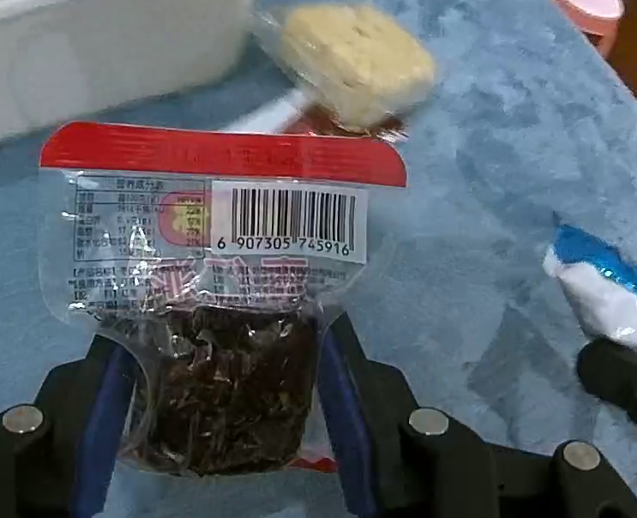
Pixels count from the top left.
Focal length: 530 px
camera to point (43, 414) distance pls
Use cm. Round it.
7
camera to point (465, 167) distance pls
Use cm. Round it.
25
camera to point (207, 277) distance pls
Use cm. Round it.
10
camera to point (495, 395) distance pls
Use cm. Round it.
21
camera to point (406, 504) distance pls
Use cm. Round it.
7
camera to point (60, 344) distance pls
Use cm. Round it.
18
